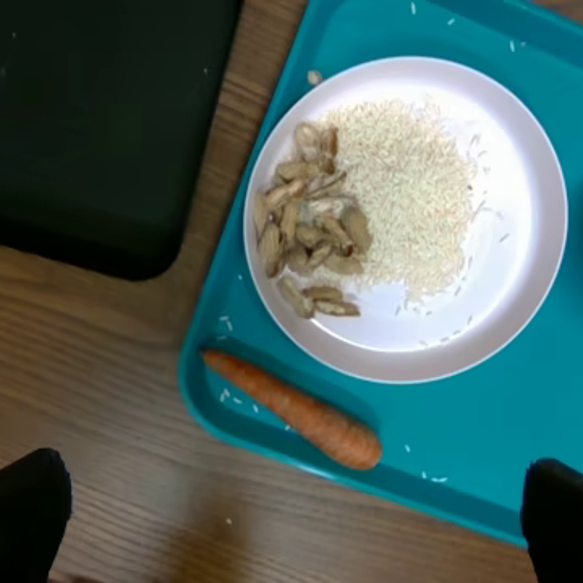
Prompt: Based on this photo, what's the distance between the carrot at [345, 439] and the white round plate at [417, 342]? Tell me briefly.
Response: ~0.075 m

Prompt: Determine the physical width of the white round plate. Tell me briefly.
Response: Looks like 0.187 m.

Prompt: Give the depth of the carrot relative to the camera. Tell me briefly.
Response: About 0.318 m from the camera.

